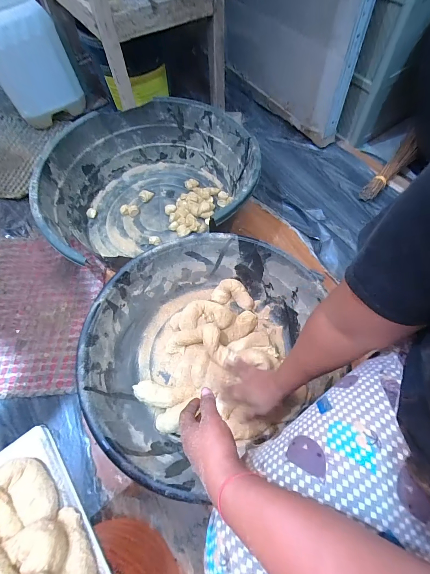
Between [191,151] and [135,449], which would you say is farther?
[191,151]

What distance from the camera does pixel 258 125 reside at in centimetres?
121.3

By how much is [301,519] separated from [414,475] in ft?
0.432

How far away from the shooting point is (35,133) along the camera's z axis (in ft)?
3.971

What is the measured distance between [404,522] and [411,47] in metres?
1.124

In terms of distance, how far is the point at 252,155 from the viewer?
813mm

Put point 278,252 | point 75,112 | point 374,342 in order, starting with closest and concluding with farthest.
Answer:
point 374,342, point 278,252, point 75,112

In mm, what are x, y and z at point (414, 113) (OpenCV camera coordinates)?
(745, -647, 1040)

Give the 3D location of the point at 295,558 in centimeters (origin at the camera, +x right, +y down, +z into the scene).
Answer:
(6.3, 21.1, 21.7)

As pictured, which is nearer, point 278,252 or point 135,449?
point 135,449

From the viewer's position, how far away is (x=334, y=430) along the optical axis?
1.031ft

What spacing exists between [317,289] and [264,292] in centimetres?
17.0

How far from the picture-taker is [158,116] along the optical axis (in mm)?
956

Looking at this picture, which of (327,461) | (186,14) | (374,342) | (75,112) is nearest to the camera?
(327,461)

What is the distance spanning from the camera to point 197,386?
671mm

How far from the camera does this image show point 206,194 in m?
0.981

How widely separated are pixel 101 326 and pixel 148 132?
740mm

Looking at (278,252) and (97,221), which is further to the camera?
(97,221)

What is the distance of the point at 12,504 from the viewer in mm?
313

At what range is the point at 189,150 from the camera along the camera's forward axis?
104.4 cm

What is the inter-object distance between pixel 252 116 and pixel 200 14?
45.5 centimetres

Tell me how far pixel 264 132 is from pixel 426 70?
551 mm

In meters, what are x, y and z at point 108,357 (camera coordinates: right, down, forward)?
(-0.249, 0.166, 0.653)
